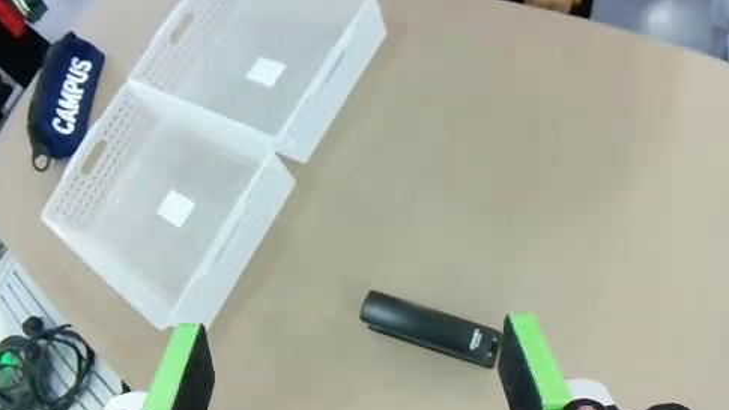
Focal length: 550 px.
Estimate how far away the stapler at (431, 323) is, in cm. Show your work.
Real size ≈ 3.2 cm
Endpoints: (424, 347), (436, 309)
Size in pixels = √((436 − 424)² + (347 − 309)²) = 40 px
Depth = focal length × real size ÷ size in pixels = 550 × 3.2 ÷ 40 = 44.0 cm
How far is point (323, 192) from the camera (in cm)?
57.5
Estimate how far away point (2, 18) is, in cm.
158.0
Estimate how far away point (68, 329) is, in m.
0.806
